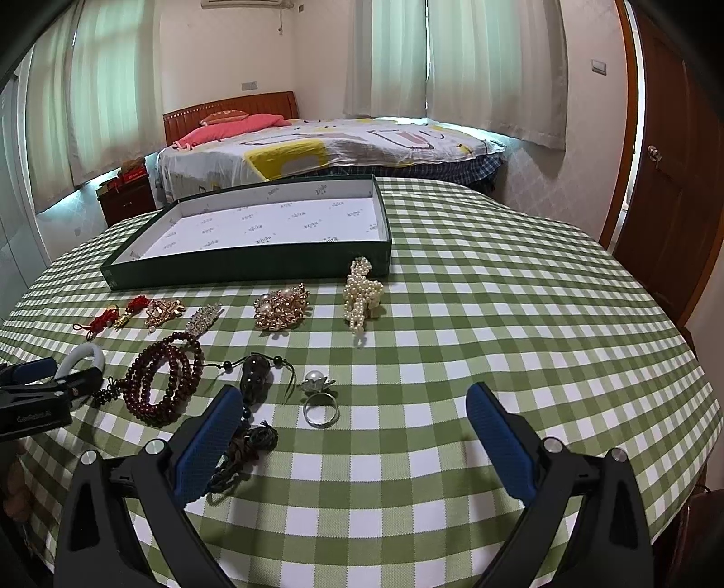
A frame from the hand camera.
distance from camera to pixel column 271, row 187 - 37.9 cm
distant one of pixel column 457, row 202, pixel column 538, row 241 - Pixel column 457, row 202
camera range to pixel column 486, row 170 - 120.0 cm
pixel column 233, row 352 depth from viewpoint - 17.8 cm
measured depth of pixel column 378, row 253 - 22.1 cm
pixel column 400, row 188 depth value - 51.0 cm
